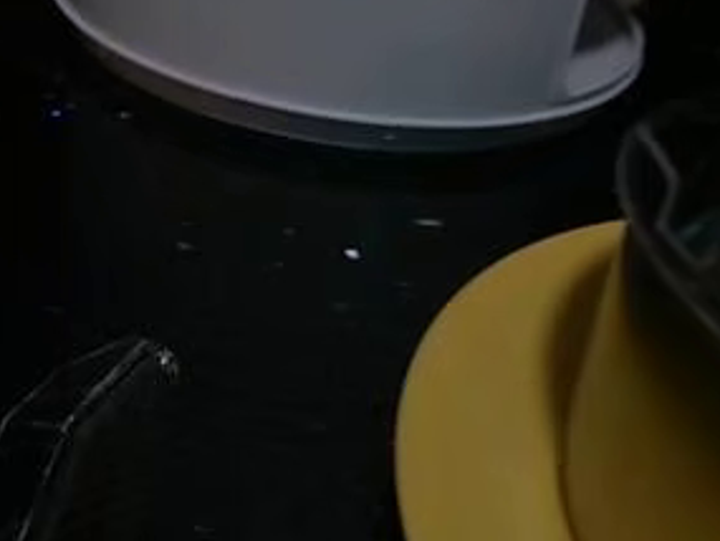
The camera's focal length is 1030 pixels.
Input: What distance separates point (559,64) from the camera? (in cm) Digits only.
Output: 32.8
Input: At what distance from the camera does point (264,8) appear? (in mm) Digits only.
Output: 301
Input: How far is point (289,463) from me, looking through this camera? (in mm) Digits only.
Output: 208
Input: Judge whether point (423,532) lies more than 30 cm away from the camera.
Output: No
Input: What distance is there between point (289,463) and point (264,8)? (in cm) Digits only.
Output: 14.8
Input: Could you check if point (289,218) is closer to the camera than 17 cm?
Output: No
